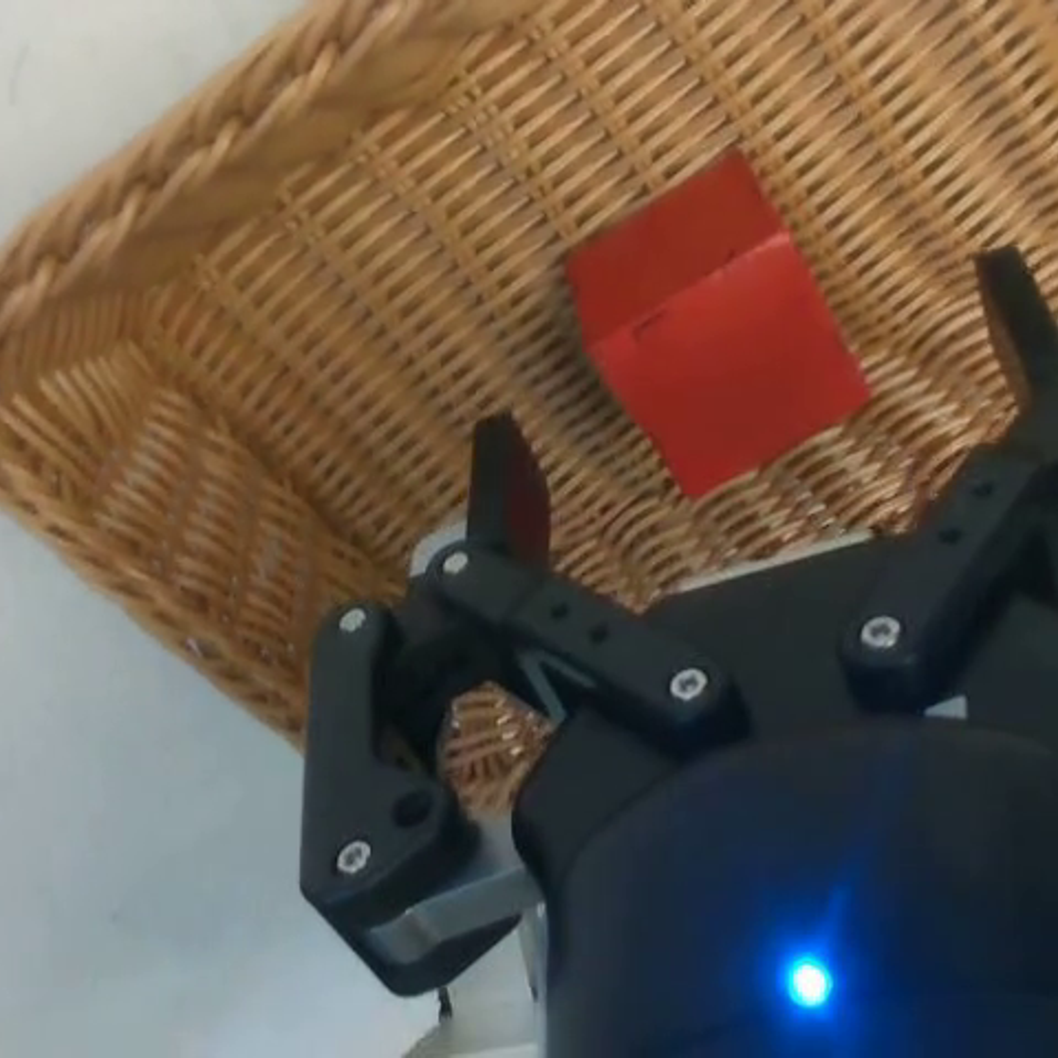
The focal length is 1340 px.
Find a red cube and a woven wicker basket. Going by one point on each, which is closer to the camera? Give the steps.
Red cube: pixel (710, 336), depth: about 29.7 cm
Woven wicker basket: pixel (225, 364), depth: about 34.1 cm
Comparison: 29.7 < 34.1
Answer: red cube
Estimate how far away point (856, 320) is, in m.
0.35
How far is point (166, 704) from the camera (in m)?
0.42
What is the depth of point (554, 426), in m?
0.36
